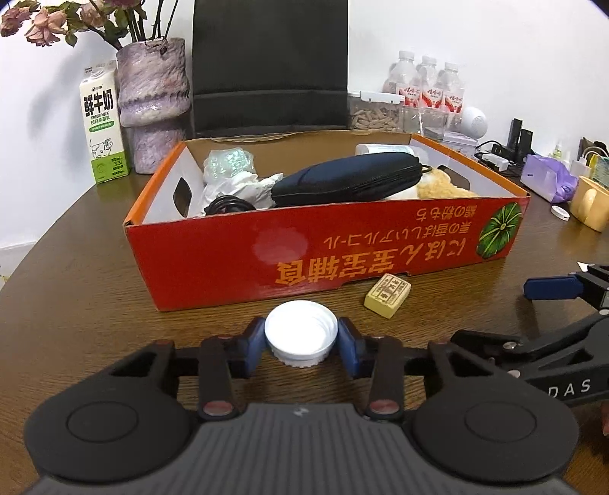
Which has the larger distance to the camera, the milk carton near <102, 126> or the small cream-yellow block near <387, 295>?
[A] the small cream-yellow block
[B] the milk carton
[B]

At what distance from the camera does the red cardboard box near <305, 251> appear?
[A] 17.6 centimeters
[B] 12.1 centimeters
[A]

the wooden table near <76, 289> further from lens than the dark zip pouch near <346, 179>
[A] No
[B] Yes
[B]

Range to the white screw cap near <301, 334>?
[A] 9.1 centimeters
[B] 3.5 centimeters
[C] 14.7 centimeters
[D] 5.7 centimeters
[C]

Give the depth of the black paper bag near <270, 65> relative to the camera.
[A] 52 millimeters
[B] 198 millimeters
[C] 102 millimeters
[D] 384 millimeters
[D]

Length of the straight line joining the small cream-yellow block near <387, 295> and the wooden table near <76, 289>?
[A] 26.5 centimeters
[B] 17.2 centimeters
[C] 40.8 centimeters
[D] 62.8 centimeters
[A]

